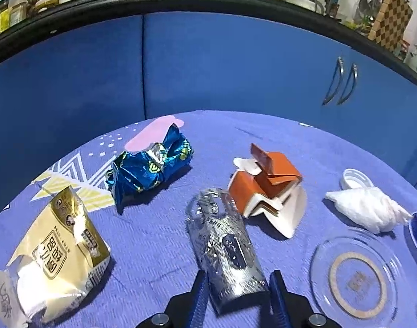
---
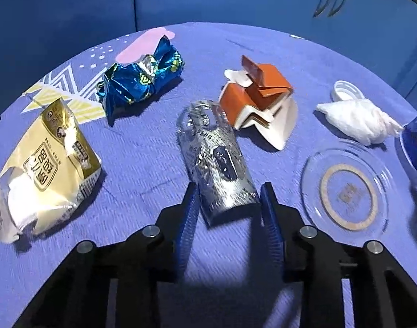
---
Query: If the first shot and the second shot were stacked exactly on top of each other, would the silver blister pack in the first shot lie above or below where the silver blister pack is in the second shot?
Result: below
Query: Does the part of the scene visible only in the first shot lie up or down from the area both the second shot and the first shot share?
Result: up
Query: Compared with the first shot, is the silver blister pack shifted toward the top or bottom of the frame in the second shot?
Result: top
